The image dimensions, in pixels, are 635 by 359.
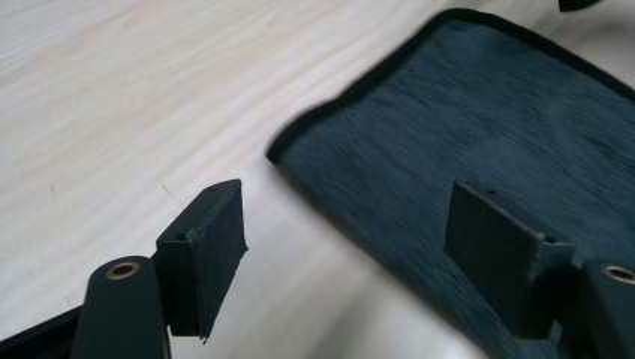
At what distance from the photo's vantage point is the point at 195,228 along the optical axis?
7.0 cm

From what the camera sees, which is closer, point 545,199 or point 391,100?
point 545,199

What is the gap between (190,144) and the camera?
172 millimetres

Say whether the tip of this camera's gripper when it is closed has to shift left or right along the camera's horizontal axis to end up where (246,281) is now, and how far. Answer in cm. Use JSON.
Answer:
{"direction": "left", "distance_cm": 4.0}

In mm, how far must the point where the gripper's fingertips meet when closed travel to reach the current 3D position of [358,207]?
32

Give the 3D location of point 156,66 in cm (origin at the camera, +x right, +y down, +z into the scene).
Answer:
(-10.0, -7.1, 20.3)

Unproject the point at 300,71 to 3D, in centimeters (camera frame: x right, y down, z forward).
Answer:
(-1.0, -6.8, 20.5)

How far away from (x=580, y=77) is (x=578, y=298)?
190 millimetres

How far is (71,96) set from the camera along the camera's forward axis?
0.187 meters

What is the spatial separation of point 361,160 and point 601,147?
13.0cm

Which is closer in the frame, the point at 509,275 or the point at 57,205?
the point at 509,275

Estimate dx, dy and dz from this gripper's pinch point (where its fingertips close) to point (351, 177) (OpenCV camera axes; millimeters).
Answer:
(5, -7, 36)

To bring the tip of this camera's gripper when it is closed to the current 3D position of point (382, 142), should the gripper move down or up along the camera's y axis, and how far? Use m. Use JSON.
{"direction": "up", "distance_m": 0.025}

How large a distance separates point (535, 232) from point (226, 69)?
0.188 meters

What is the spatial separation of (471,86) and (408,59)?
0.041 meters

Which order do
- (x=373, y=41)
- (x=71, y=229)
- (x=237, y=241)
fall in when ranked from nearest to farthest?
1. (x=237, y=241)
2. (x=71, y=229)
3. (x=373, y=41)

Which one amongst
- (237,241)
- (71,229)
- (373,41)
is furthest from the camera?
(373,41)

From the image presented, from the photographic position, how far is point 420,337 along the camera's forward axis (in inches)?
4.99

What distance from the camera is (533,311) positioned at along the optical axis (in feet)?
0.228

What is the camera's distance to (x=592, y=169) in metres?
0.163

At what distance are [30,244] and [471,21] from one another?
0.921 feet

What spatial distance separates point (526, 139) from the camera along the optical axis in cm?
17.2

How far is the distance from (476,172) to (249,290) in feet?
0.395

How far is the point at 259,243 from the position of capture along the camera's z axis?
145mm

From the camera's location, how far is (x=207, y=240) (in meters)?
0.073

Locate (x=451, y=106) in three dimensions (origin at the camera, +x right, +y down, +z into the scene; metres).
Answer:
(0.077, -0.041, 0.183)
